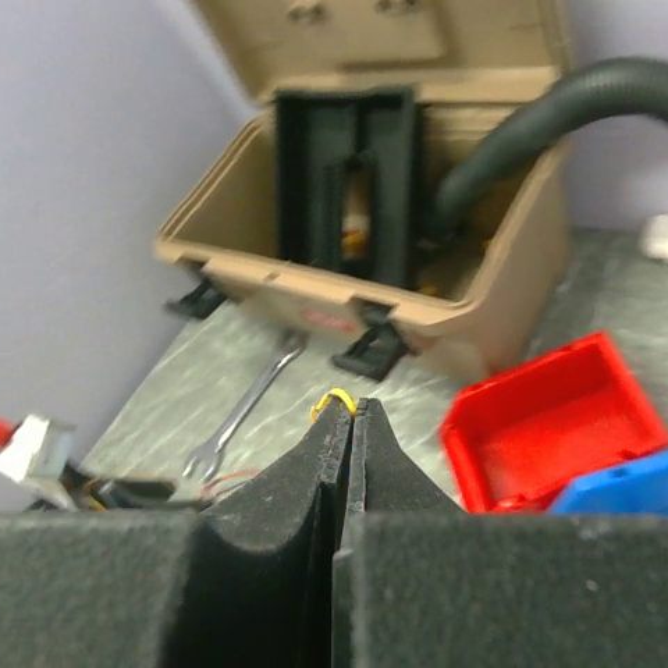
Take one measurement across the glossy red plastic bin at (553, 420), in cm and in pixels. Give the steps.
Real span ≈ 17.8 cm
Edge pixels: (454, 474), (637, 382)
Span in pixels = sqrt((637 - 454)^2 + (474 - 382)^2) = 205 px
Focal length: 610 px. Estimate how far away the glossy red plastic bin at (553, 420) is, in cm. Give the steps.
Depth = focal length * real span / span in pixels = 610 * 17.8 / 205 = 53.0 cm
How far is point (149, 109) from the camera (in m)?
0.825
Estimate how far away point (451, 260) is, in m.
0.754
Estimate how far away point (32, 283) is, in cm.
75.8
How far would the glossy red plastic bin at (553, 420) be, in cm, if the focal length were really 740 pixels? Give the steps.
Depth = focal length * real span / span in pixels = 740 * 17.8 / 205 = 64.3 cm
